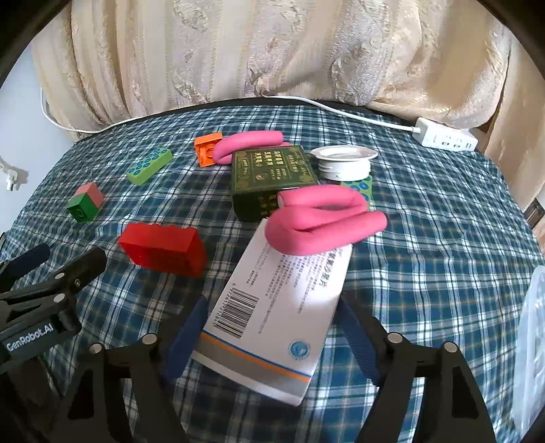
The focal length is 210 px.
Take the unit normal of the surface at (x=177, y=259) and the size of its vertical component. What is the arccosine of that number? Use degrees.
82
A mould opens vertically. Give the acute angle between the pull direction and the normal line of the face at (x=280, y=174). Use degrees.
1
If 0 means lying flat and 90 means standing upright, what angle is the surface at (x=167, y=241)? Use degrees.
1
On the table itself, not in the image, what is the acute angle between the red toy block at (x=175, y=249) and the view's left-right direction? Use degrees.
7
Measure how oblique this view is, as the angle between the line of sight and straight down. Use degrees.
40
